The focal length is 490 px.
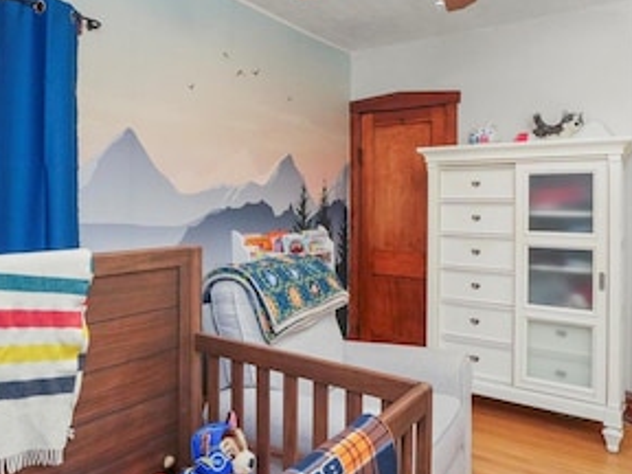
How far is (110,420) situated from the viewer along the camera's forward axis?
1.32 m

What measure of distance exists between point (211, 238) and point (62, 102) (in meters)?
1.06

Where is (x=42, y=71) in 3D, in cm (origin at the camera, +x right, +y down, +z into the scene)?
(-103, -62, 173)

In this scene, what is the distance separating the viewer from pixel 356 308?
384cm

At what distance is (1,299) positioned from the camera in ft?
3.33

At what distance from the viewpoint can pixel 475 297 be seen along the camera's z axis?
2.99m

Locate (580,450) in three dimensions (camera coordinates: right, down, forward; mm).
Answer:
(1286, 1035, 2627)

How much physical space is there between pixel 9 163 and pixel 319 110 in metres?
2.17

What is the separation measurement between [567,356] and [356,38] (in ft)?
7.81

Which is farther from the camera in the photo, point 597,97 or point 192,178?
point 597,97

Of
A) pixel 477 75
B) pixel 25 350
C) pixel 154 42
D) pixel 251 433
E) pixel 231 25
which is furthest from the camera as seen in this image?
pixel 477 75

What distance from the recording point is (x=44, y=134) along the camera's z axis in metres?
1.74

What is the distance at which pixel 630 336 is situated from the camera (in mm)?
2970

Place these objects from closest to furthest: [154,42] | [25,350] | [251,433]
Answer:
[25,350], [251,433], [154,42]

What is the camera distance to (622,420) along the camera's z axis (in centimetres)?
267

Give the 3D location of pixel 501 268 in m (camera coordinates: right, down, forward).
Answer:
(1.03, 0.16, 2.90)

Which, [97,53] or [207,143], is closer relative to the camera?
[97,53]

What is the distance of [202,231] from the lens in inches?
101

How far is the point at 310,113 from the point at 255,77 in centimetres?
61

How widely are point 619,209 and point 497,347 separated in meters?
0.98

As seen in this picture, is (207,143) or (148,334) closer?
(148,334)

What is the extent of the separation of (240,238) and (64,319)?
1.69 metres

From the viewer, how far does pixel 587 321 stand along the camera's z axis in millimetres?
2665
